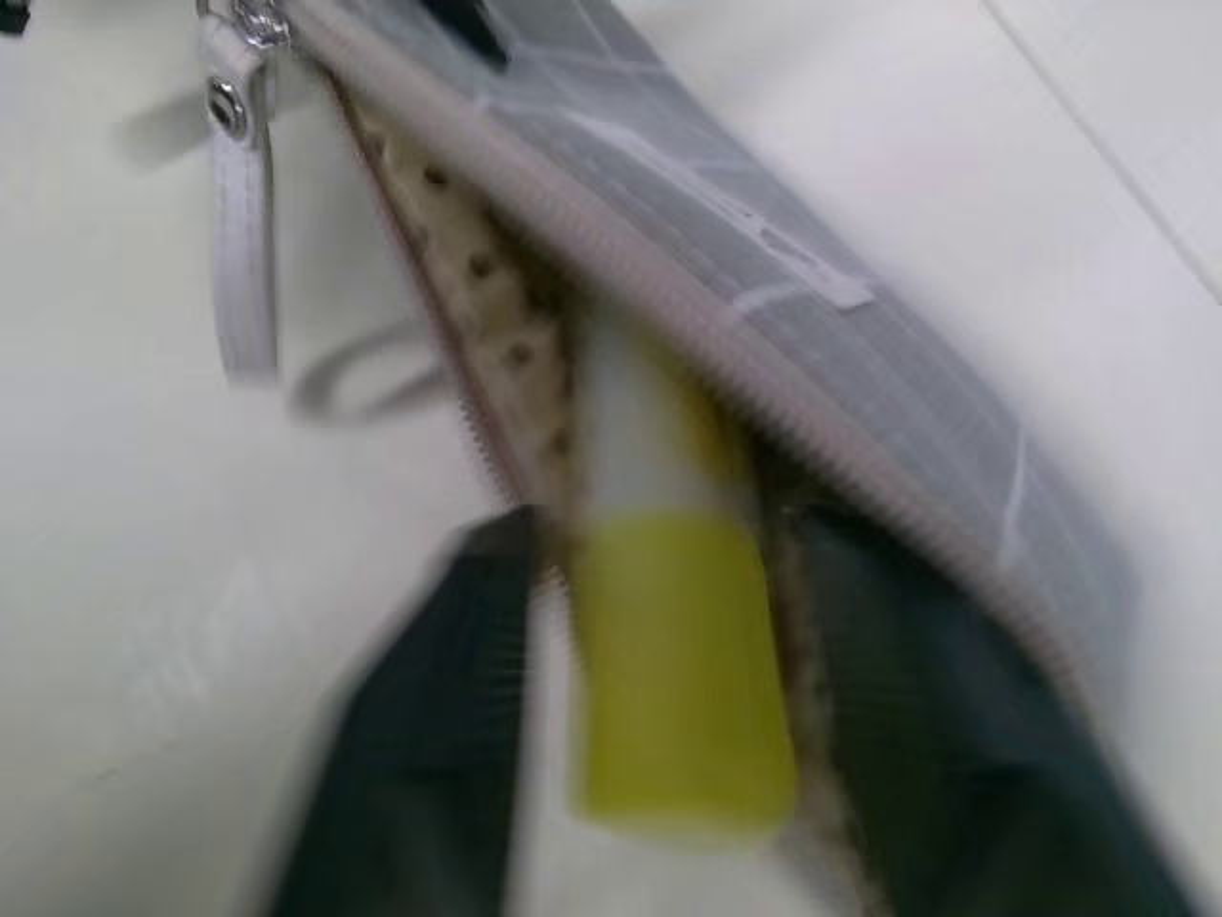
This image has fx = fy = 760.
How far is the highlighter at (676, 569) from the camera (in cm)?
9.4
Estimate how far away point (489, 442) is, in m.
0.115
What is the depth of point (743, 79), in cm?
19.7
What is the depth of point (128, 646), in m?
0.140
